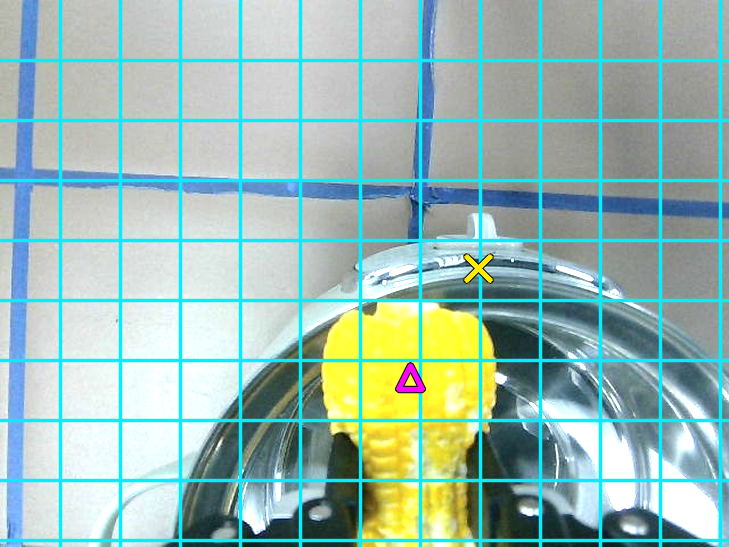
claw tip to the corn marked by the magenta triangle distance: 3.3 centimetres.
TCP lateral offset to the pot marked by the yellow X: Right by 2.8 centimetres.
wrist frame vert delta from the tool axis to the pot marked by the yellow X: Up by 5.6 centimetres.
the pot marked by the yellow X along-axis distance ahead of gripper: 4.1 centimetres.
